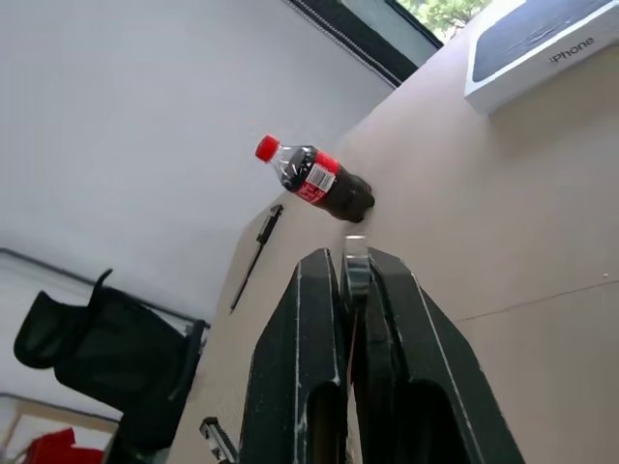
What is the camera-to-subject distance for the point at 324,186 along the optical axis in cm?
44.3

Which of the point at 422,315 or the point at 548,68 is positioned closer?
the point at 422,315

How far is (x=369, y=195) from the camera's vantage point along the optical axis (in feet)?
1.531

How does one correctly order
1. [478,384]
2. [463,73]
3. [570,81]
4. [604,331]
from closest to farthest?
[478,384] < [604,331] < [570,81] < [463,73]

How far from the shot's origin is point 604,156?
248mm

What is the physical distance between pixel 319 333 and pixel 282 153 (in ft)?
1.316

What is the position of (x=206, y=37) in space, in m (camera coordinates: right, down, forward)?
(-0.223, -0.432, 0.847)

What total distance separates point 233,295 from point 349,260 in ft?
2.434

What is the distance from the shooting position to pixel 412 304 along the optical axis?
0.069 m

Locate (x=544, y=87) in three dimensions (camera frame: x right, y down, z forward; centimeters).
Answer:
(20.2, -12.1, 32.0)

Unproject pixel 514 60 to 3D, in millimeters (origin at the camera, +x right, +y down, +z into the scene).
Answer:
(179, -146, 325)

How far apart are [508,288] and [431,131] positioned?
229 millimetres

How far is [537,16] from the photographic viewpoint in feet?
1.062

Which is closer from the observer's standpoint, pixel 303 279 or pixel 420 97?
pixel 303 279

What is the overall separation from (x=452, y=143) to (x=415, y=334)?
37.1 cm

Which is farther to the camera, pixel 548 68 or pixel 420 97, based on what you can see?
pixel 420 97

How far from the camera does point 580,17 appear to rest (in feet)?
0.931

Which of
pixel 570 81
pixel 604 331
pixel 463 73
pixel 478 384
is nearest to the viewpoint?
pixel 478 384

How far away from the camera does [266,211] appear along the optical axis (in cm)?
84.0

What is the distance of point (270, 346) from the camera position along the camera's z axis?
6.5cm

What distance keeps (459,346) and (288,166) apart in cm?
39.5

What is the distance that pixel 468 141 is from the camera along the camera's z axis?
37.2cm

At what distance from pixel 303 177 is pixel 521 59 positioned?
0.776 feet
